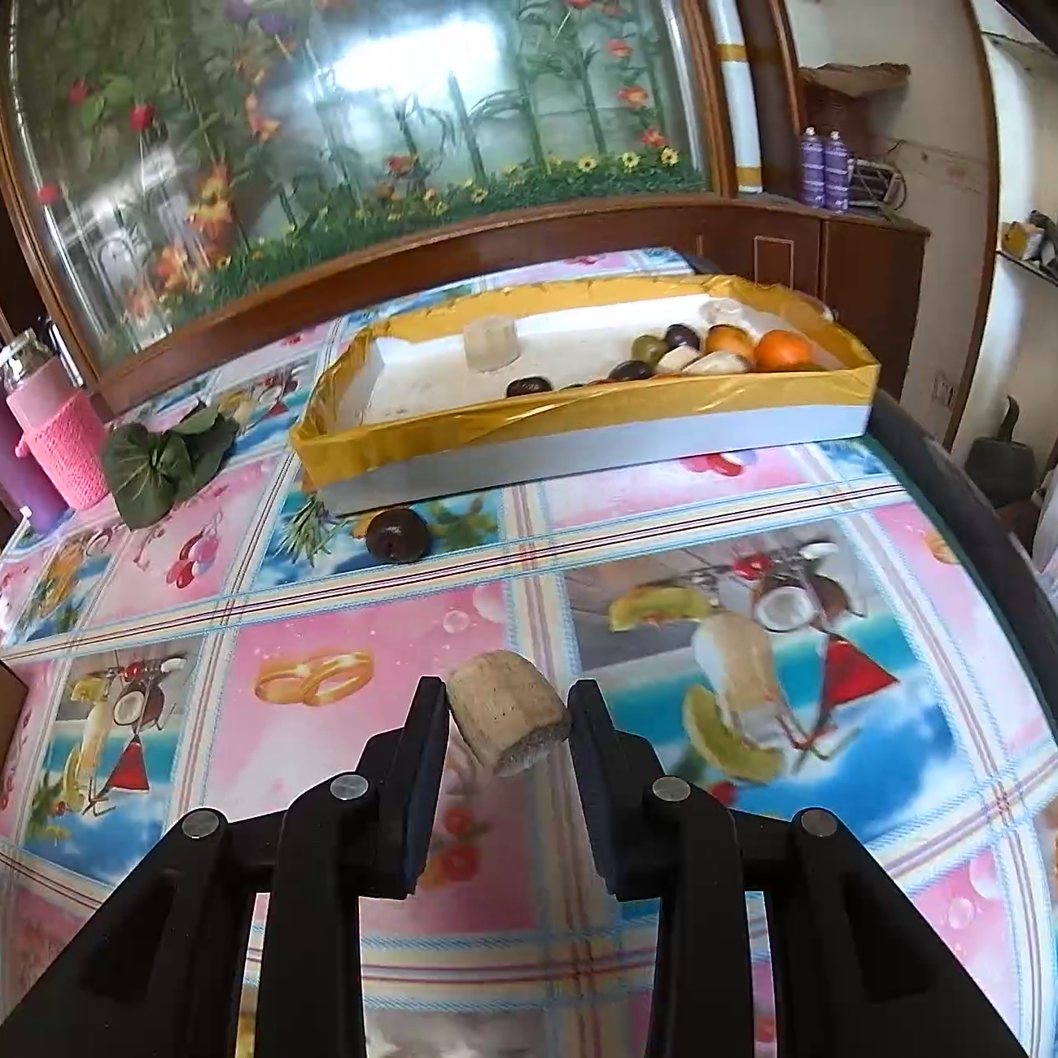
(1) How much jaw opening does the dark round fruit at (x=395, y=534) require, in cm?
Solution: approx. 2.8cm
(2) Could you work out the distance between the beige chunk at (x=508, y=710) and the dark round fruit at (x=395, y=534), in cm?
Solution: approx. 11.5cm
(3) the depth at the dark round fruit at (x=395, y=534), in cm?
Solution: approx. 20.3cm
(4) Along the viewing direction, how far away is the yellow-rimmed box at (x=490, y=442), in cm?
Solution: approx. 20.9cm
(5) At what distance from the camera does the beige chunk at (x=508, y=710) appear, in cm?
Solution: approx. 10.8cm
